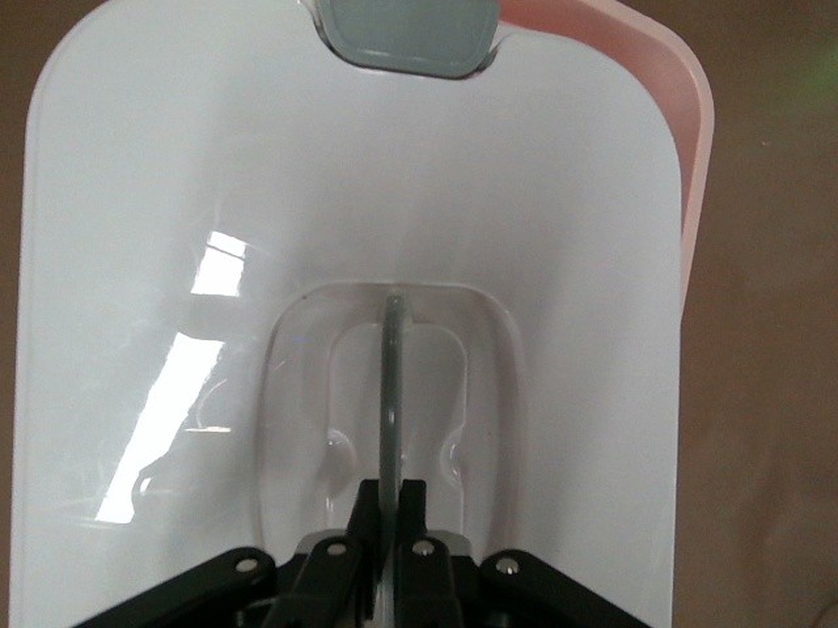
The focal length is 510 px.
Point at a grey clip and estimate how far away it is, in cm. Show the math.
Position in the image: (409, 26)
Edge pixels: (321, 39), (492, 39)
Apparent size = 492 - 321 = 171 px
Real size: about 5.9 cm
Distance = focal length * real size / apparent size = 510 * 5.9 / 171 = 17.6 cm
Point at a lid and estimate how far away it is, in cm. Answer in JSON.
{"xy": [159, 196], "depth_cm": 16.8}
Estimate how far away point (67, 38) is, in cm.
15.1
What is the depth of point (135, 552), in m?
0.171
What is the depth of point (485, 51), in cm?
17.7
